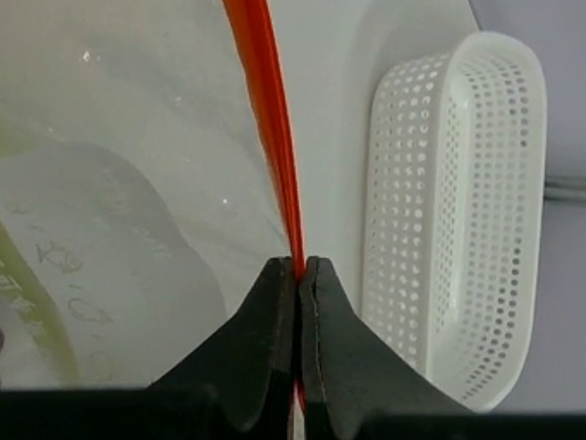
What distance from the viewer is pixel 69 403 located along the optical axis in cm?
3.5

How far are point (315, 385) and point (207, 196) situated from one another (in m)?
0.366

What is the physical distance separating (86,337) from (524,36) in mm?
609

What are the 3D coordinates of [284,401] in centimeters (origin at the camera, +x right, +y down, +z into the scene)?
(-0.1, 2.2, 8.2)

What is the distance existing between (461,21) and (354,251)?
0.968 feet

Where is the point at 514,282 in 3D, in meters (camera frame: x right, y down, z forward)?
(0.241, 0.068, 0.732)

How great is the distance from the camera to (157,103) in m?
0.415

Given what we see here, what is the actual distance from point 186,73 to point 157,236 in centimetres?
10.6

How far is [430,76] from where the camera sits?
0.539 metres

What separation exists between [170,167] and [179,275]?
0.068 metres

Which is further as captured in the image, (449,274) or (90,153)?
(449,274)

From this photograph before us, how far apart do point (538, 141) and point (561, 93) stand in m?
0.149

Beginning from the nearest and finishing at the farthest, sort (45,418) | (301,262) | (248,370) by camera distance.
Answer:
(45,418) < (248,370) < (301,262)

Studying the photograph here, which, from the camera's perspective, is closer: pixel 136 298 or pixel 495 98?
pixel 136 298

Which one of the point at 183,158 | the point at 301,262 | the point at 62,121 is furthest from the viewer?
the point at 183,158

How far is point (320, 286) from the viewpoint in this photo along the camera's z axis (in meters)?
0.125

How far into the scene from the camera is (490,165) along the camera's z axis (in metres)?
0.730

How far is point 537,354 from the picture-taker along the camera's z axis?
849 mm

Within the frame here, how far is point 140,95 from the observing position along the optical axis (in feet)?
1.328

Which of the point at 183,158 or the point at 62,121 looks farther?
the point at 183,158

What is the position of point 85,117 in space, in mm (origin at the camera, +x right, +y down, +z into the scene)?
(-119, -58, 380)

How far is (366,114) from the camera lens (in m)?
0.593

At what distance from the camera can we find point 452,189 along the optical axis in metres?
0.731
